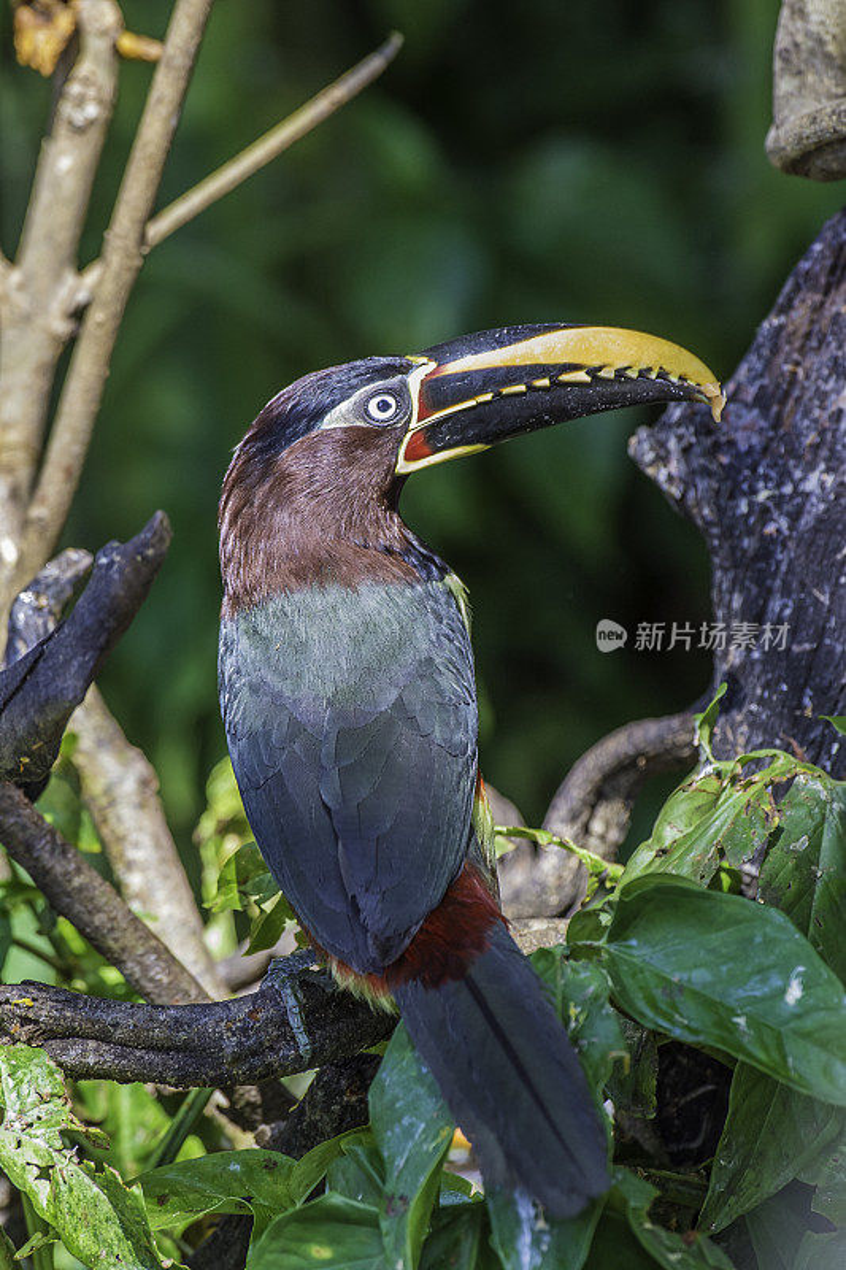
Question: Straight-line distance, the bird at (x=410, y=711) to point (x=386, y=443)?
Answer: 12.2 centimeters

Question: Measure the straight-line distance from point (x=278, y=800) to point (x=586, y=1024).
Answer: 14.8 centimeters

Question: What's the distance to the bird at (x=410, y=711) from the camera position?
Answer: 68.5 centimeters

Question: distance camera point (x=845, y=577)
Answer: 76.4 centimeters

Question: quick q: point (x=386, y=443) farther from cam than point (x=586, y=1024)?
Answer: yes

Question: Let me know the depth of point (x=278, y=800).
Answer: 67.7 centimeters

